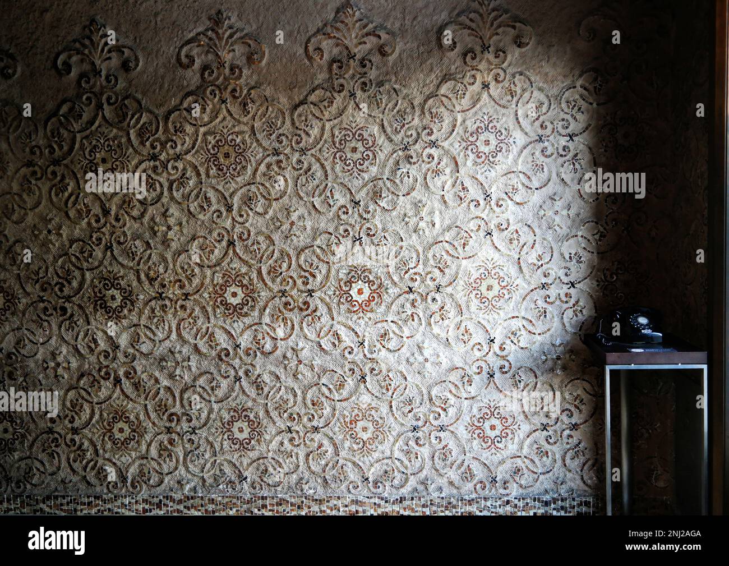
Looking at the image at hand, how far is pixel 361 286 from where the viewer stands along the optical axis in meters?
2.35

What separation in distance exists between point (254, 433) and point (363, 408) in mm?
505

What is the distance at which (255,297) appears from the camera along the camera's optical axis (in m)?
2.37

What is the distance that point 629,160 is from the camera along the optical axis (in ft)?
7.53

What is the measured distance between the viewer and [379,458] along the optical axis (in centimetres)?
236

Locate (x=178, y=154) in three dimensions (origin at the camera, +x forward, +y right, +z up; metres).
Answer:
(2.37, -0.83, 0.58)

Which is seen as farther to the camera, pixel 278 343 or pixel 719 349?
pixel 278 343

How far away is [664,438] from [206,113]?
2.47m

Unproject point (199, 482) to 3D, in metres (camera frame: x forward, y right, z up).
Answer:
(2.39, -0.75, -0.90)

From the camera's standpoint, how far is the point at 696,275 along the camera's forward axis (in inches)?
83.3

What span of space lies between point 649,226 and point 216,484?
2.24 metres

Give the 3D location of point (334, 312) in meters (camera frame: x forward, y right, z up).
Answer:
(2.36, -0.13, -0.13)

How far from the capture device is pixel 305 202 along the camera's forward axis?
2.35 meters

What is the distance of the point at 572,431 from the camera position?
2336 mm

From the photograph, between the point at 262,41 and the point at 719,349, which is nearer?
the point at 719,349

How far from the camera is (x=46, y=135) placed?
2.38m

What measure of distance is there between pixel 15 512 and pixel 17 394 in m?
0.53

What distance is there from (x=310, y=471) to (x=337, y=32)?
196cm

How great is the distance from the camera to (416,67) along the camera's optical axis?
7.61 ft

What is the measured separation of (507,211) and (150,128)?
1.64 meters
